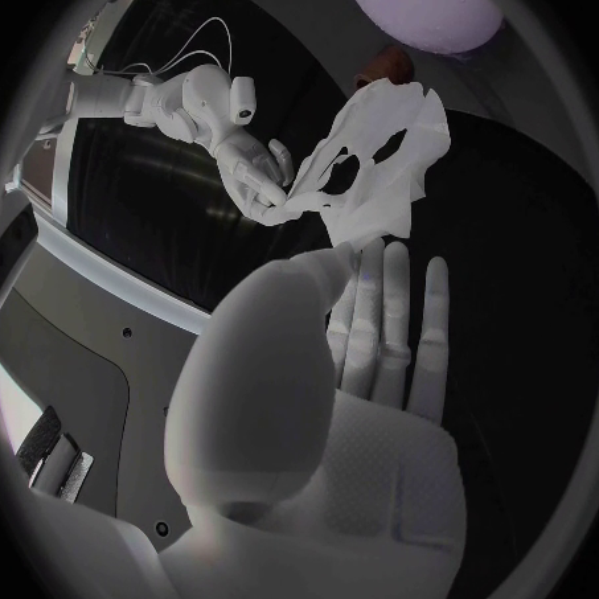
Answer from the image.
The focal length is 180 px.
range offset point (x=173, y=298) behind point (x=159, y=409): 0.40 metres.
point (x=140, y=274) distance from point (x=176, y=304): 0.40 metres.
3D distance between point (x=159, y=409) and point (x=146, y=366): 0.25 metres.
